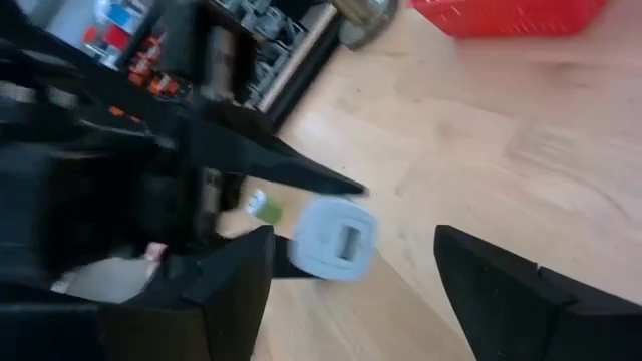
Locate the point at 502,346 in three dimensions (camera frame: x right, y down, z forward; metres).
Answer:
(0.040, 0.036, 0.071)

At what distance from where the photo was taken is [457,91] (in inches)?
11.19

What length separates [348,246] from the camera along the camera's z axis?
0.119 m

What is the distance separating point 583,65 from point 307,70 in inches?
15.60

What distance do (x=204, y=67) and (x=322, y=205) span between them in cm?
9.5

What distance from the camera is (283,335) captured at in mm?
300

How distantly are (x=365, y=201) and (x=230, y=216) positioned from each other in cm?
30.0

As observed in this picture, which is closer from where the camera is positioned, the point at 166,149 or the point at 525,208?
the point at 166,149

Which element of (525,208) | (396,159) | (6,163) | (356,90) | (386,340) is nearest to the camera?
(6,163)

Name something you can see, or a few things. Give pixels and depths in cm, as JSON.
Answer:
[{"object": "charger", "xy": [337, 240], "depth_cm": 11.9}]

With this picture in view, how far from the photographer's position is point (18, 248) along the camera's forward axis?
105 mm

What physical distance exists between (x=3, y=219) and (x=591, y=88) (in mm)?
295

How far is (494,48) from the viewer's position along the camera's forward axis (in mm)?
276

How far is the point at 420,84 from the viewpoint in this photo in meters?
0.327

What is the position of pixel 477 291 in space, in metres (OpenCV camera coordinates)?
(0.038, 0.027, 0.079)

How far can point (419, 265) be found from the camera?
0.230 m

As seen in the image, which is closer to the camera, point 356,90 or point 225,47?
point 225,47

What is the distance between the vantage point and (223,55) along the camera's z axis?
0.158 m
